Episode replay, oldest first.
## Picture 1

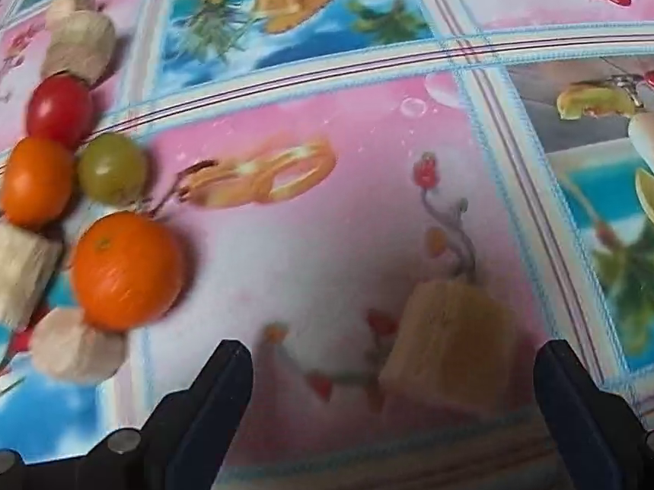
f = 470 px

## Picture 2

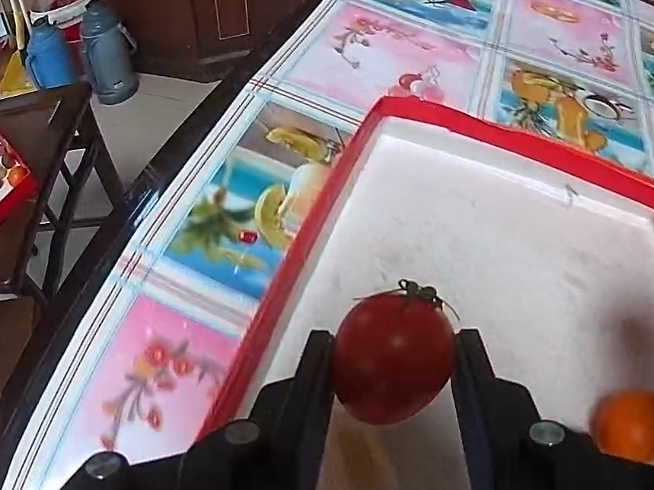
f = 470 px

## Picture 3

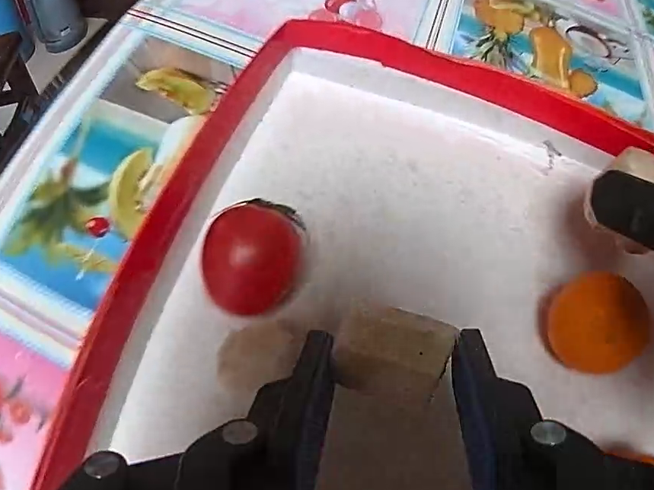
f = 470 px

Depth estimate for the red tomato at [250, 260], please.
~12.8 centimeters

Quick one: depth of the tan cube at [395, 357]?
~10.6 centimeters

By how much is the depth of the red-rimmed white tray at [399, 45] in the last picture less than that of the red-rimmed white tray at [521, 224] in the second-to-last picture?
7.5 centimeters

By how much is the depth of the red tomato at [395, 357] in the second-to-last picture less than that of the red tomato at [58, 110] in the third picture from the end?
4.7 centimeters

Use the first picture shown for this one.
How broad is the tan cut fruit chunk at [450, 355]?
~3.6 centimeters

